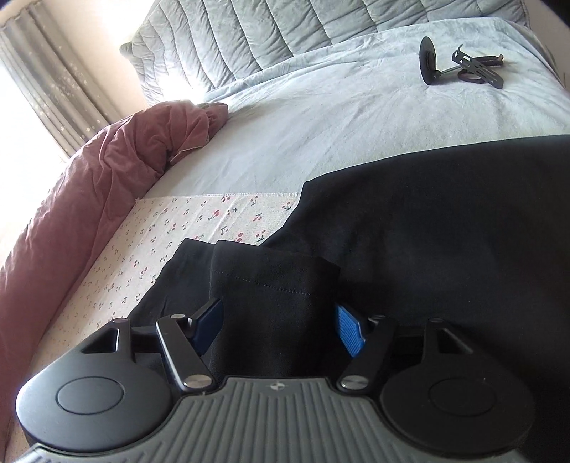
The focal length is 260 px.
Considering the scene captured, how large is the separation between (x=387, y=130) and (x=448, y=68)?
20.1cm

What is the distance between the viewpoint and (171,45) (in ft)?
2.819

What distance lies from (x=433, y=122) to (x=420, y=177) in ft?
0.383

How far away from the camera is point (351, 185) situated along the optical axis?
0.193 m

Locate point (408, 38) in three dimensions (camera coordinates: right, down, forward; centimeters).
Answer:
(27.5, -42.7, 37.4)

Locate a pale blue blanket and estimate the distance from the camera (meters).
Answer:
(338, 118), 0.322 meters

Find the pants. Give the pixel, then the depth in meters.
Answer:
(427, 232), 0.140 meters

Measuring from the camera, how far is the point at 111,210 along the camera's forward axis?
519 mm

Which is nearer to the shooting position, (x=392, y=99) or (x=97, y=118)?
(x=392, y=99)

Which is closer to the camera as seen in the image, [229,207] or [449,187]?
[449,187]

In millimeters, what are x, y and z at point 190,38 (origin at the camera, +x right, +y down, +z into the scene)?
(-341, -812, 775)

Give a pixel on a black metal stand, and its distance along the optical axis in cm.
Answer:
[459, 67], 24.0 cm

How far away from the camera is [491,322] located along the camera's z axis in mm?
89

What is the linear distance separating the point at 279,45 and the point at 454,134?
652 mm

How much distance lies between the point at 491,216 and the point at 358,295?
0.313 ft

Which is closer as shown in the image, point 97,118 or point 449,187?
point 449,187

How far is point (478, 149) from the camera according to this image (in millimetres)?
142

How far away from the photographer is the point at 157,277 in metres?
0.291

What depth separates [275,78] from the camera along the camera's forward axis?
674mm

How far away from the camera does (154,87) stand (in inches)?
44.45
